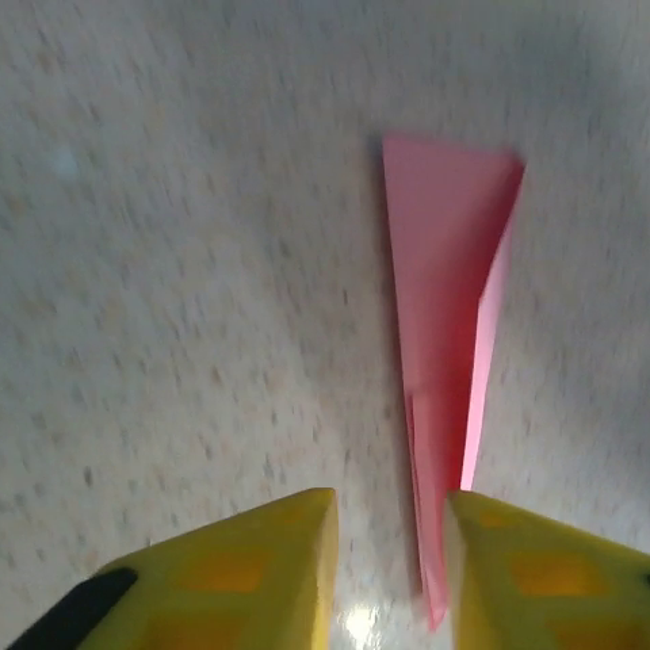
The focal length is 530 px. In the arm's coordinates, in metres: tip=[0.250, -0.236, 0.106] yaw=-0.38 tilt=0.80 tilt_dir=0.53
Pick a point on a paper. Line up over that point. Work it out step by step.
Paper: at (452, 195)
Going straight down, the gripper lands at: (234, 457)
Offset right in the image ≈ 0.092 m
Offset up in the image ≈ 0.109 m
Image right, in the arm's axes = (cos(yaw), sin(yaw)) = (cos(-0.38), sin(-0.38)) = (0.929, -0.371)
Image up, in the arm's axes = (-sin(yaw), cos(yaw)) = (0.371, 0.929)
Move = offset right × image right + offset up × image up = 0.092 × (0.929, -0.371) + 0.109 × (0.371, 0.929) = (0.126, 0.067) m
New position = tip + move = (0.250, -0.236) + (0.126, 0.067) = (0.376, -0.169) m
Length of the move = √(0.126² + 0.067²) = 0.143 m
Lined up before moving (within 0.02 m)? 0.143 ≥ 0.02, so no
